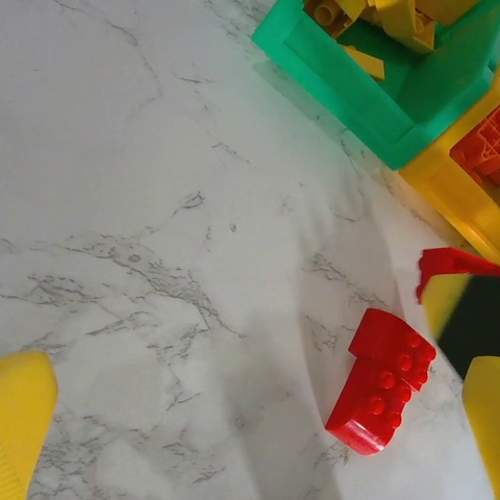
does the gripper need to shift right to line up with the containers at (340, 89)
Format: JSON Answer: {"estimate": true}
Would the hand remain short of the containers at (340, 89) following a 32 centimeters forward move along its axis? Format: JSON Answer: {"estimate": false}
